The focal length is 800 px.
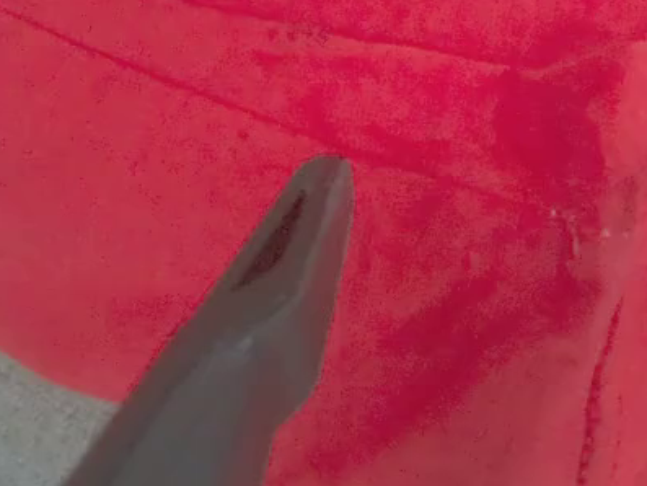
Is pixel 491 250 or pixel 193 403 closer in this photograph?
pixel 193 403

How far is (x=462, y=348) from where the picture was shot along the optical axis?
0.429 ft

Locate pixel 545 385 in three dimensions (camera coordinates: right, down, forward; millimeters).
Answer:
(34, 22, 125)

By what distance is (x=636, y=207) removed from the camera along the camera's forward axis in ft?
0.383

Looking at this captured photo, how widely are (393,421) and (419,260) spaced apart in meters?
0.026

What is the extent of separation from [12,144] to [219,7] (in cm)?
4.6

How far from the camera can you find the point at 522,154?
126mm

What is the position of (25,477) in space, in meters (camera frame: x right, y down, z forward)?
(-0.054, 0.042, 0.170)

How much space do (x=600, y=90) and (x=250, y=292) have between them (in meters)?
0.063

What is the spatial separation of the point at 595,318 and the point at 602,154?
25 mm

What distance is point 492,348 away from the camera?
0.128 metres

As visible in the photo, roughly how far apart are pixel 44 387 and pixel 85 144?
4.6cm

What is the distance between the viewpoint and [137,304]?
6.10 inches

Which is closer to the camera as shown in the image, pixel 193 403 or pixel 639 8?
pixel 193 403

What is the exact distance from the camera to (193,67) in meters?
0.146

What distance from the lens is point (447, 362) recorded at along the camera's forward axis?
132 mm

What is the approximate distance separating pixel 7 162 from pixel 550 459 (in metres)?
0.109

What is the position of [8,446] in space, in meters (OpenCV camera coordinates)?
(-0.057, 0.037, 0.170)

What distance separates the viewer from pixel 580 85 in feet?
0.385

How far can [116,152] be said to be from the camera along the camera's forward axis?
0.152 meters
